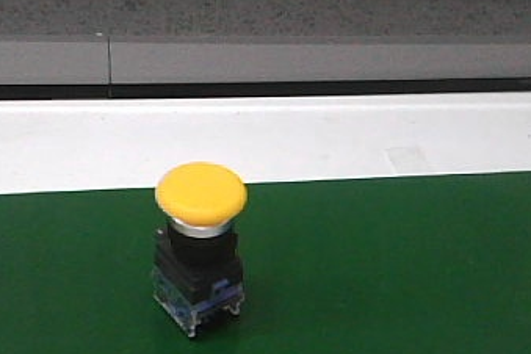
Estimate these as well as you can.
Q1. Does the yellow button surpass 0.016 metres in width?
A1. yes

